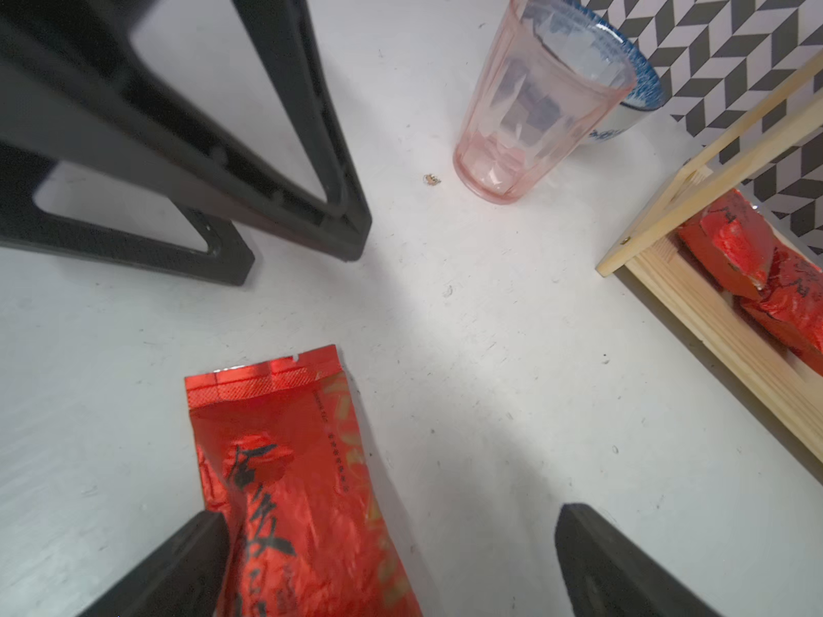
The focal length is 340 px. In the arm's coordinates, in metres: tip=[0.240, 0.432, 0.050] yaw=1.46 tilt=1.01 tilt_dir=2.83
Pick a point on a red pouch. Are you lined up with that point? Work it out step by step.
Red pouch: at (281, 459)
Going straight down, the gripper lands at: (354, 518)
Gap right in the picture ≈ -0.024 m
Gap up in the picture ≈ 0.015 m
Picture right, in the arm's axes = (cos(yaw), sin(yaw)) = (cos(1.46), sin(1.46)) = (0.111, 0.994)
Picture up, in the arm's axes = (-sin(yaw), cos(yaw)) = (-0.994, 0.111)
Move = gap right × picture right + gap up × picture up = -0.024 × (0.111, 0.994) + 0.015 × (-0.994, 0.111) = (-0.018, -0.022) m
New position = tip + move = (0.240, 0.432) + (-0.018, -0.022) = (0.222, 0.410) m
Distance to move = √((-0.018)² + (-0.022)²) = 0.028 m
Lined up (within 0.02 m)? 0.028 ≥ 0.02, so no
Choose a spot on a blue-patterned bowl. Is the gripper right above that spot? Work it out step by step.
Blue-patterned bowl: at (648, 97)
Going straight down, the gripper lands at: (354, 518)
Gap right in the picture ≈ 0.197 m
Gap up in the picture ≈ 0.248 m
Picture right, in the arm's axes = (cos(yaw), sin(yaw)) = (cos(1.46), sin(1.46)) = (0.111, 0.994)
Picture up, in the arm's axes = (-sin(yaw), cos(yaw)) = (-0.994, 0.111)
Move = gap right × picture right + gap up × picture up = 0.197 × (0.111, 0.994) + 0.248 × (-0.994, 0.111) = (-0.225, 0.223) m
New position = tip + move = (0.240, 0.432) + (-0.225, 0.223) = (0.015, 0.655) m
Distance to move = √((-0.225)² + 0.223²) = 0.317 m
Lined up (within 0.02 m)? 0.317 ≥ 0.02, so no
